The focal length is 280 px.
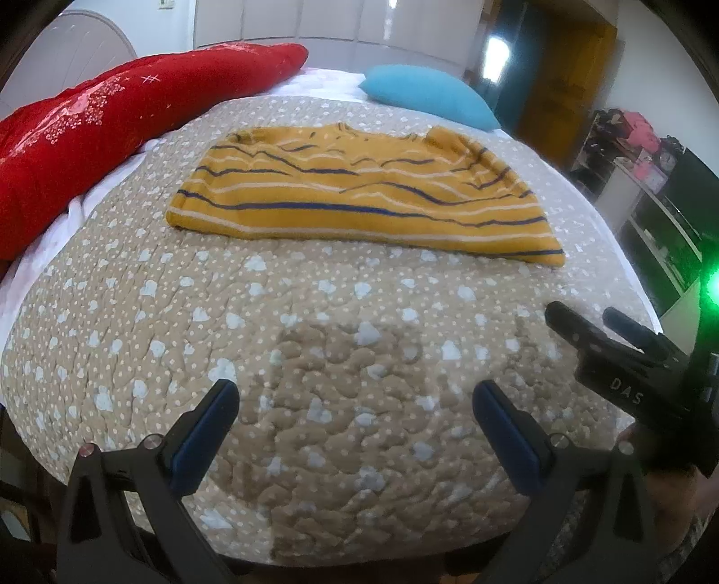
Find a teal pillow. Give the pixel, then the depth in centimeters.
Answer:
(428, 95), 63.3 centimeters

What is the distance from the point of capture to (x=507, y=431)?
0.247 feet

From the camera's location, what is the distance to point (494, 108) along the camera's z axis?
7.158 ft

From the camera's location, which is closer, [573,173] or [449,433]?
[449,433]

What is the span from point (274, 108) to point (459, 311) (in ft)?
1.81

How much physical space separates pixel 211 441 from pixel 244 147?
311mm

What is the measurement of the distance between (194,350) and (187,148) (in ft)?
1.17

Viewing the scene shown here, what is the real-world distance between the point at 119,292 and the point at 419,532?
28.0 centimetres

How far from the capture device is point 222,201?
0.23 meters

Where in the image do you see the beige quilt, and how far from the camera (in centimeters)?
(315,360), 17.0 centimeters

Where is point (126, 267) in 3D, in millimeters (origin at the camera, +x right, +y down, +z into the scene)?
(-210, -31, 187)

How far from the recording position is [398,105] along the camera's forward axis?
0.66 m

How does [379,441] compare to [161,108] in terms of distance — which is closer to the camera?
[379,441]

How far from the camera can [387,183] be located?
9.58 inches

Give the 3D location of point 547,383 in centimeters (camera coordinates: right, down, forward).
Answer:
(15.9, 6.9, 18.0)

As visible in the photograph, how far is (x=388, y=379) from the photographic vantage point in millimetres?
169

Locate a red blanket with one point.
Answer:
(90, 126)

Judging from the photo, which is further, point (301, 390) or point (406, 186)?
point (406, 186)

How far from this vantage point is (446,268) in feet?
0.79

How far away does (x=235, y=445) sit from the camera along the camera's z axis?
128 millimetres
